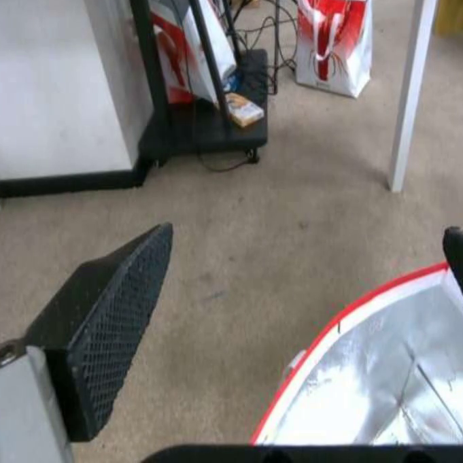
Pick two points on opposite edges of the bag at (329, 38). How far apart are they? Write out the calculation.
Actual size ≈ 30.5 cm
Edge pixels: (298, 37), (371, 40)
Apparent size = √((371 - 298)² + (40 - 37)²) = 73 px
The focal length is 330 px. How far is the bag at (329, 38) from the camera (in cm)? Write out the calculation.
Depth = focal length × actual size / apparent size = 330 × 30.5 / 73 = 137.9 cm
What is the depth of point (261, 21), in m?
2.085
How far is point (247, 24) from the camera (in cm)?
204.9
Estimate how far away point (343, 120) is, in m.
1.276
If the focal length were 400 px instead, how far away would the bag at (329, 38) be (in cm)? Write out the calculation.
Depth = focal length × actual size / apparent size = 400 × 30.5 / 73 = 167.1 cm
